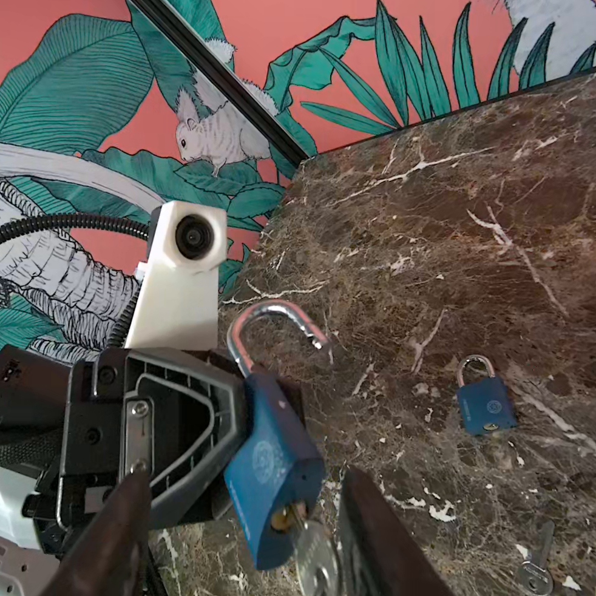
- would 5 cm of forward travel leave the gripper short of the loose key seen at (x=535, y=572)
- Yes.
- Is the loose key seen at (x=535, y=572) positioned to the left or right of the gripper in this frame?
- Right!
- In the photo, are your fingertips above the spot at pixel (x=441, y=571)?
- Yes.
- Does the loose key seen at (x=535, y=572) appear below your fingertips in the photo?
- Yes.
